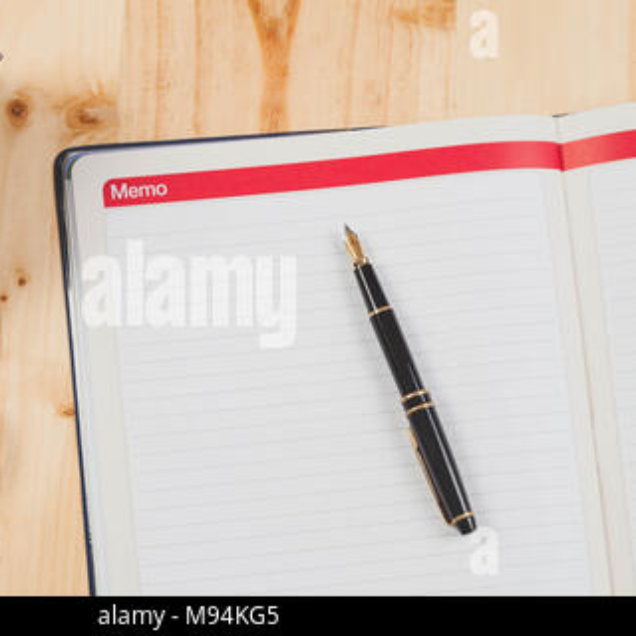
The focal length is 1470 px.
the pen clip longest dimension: 4.2 centimetres.
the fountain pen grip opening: 1.2 centimetres.
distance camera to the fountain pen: 60.9 centimetres.
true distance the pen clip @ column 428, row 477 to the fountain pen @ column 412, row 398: 3.4 centimetres.
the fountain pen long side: 13.6 centimetres.
